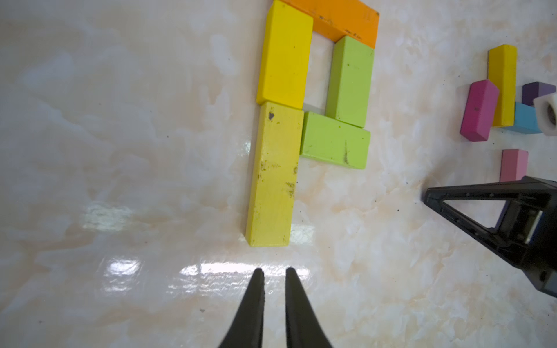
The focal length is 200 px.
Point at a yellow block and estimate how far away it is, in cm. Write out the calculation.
Location: (285, 59)
Opposite edges: (262, 51), (308, 57)
Size in pixels = √((308 - 262)² + (57 - 51)²) = 46 px
Actual size ≈ 3.2 cm
Depth = focal length × actual size / size in pixels = 200 × 3.2 / 46 = 13.9 cm
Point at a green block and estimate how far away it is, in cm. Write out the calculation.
Location: (335, 143)
Opposite edges: (329, 162), (339, 121)
Size in pixels = √((339 - 329)² + (162 - 121)²) = 42 px
Actual size ≈ 3.0 cm
Depth = focal length × actual size / size in pixels = 200 × 3.0 / 42 = 14.3 cm
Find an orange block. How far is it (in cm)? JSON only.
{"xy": [341, 17], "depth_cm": 14.3}
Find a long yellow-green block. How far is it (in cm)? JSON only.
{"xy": [502, 61], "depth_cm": 23.5}
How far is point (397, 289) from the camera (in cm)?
20.3
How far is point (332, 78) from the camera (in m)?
0.15
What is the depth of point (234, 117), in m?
0.13
